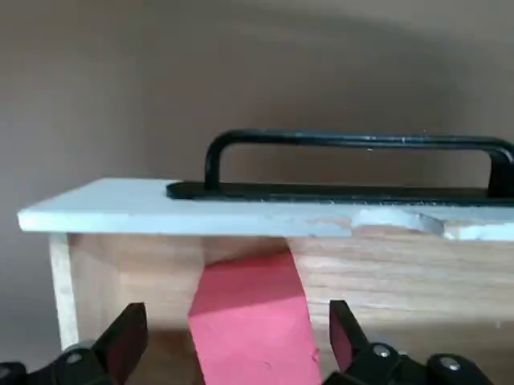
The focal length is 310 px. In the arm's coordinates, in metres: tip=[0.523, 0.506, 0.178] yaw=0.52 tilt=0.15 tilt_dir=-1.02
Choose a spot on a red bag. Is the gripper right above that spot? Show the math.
Red bag: at (248, 321)
Where the gripper would land: (241, 302)
Error right in the picture ≈ 0.004 m
Error up in the picture ≈ 0.000 m
Picture right, in the arm's axes = (cos(yaw), sin(yaw)) = (cos(0.52), sin(0.52)) = (0.868, 0.497)
Picture up, in the arm's axes = (-sin(yaw), cos(yaw)) = (-0.497, 0.868)
Move = error right × picture right + error up × picture up = 0.004 × (0.868, 0.497) + 0.000 × (-0.497, 0.868) = (0.003, 0.002) m
Goal = tip + move = (0.523, 0.506) + (0.003, 0.002) = (0.526, 0.508) m
Distance to move = √(0.003² + 0.002²) = 0.004 m
Lined up (within 0.02 m)? 0.004 < 0.02, so yes
